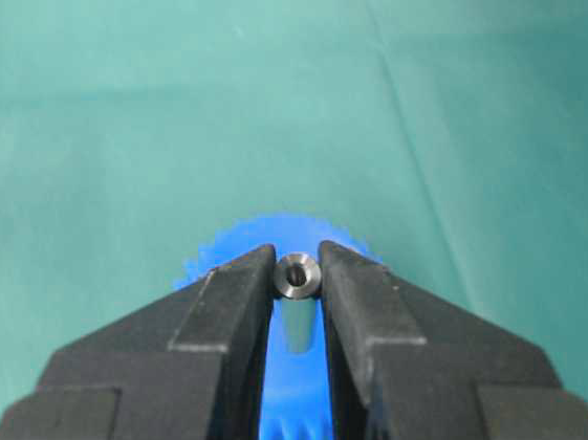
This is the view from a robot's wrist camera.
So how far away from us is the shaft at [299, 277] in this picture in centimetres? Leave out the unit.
15.5

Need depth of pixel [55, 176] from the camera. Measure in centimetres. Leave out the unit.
32.8

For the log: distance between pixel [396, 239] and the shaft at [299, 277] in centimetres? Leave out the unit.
15.1

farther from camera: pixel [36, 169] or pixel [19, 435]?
pixel [36, 169]

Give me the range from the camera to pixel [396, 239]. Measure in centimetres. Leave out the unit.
30.0

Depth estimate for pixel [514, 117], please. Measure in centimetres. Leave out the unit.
32.3

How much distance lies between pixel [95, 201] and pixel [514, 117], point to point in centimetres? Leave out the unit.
20.0

